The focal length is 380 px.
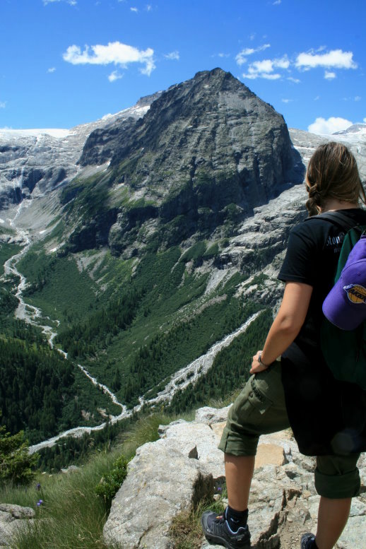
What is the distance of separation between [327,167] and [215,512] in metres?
4.39

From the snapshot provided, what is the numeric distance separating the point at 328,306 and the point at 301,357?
0.59 meters

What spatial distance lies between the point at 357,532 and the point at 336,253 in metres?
3.75

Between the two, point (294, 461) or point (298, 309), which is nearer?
point (298, 309)

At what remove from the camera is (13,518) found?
6.27m

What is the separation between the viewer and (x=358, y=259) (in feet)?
11.0

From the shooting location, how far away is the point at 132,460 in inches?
248

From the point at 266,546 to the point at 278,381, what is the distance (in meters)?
2.28

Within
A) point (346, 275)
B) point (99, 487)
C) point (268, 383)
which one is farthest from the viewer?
point (99, 487)

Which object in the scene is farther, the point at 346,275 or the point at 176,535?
the point at 176,535

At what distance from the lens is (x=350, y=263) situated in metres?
3.37

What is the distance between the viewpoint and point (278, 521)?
495cm

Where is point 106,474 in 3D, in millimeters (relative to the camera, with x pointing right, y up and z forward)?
(-1187, -3095, 5902)

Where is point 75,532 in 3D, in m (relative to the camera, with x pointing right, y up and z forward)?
(-1.30, -3.12, 4.61)

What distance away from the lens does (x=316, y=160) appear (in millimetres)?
4129

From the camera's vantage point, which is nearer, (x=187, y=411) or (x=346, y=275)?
(x=346, y=275)

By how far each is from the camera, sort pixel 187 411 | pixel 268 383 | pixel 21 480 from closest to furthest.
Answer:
pixel 268 383 < pixel 21 480 < pixel 187 411

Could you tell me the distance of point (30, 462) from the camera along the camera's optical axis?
19.4m

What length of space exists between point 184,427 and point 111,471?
4.09 meters

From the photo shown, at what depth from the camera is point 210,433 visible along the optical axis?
925 centimetres

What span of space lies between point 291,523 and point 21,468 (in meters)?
16.8

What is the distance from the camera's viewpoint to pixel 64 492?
20.1 ft

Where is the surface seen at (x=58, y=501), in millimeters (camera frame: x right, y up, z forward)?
(-1904, -3483, 5855)
